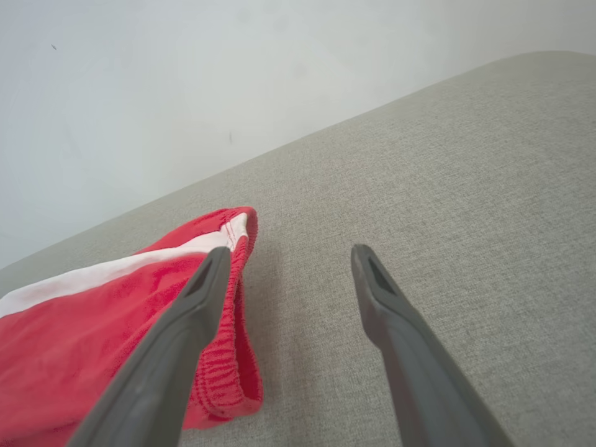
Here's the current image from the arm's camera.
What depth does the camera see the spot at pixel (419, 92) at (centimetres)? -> 40.1
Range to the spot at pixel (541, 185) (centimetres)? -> 18.8
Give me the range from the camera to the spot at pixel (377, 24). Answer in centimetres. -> 52.7
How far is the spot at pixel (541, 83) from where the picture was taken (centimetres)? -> 30.0
